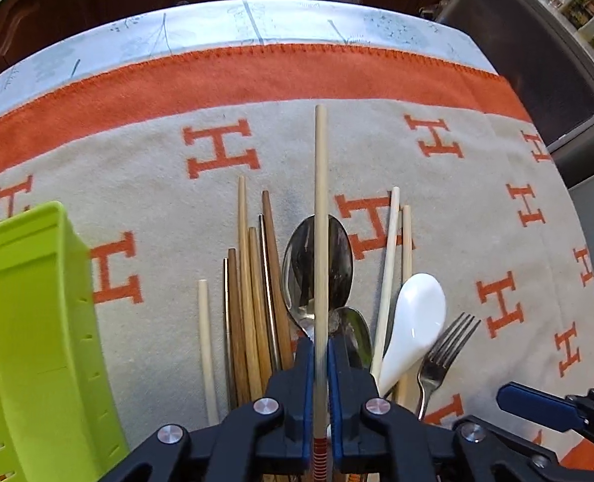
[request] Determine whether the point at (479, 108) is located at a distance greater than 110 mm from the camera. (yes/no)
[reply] yes
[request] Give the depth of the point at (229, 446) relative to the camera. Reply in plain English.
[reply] About 60 mm from the camera.
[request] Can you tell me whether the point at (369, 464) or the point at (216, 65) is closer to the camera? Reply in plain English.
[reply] The point at (369, 464).
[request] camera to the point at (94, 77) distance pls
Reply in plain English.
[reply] Approximately 200 mm.
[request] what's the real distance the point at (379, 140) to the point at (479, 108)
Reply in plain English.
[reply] It's about 155 mm.
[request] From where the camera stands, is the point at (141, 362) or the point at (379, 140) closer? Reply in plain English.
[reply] The point at (141, 362), I think.
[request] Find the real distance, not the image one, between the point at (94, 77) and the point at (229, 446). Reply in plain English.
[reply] Approximately 292 mm.
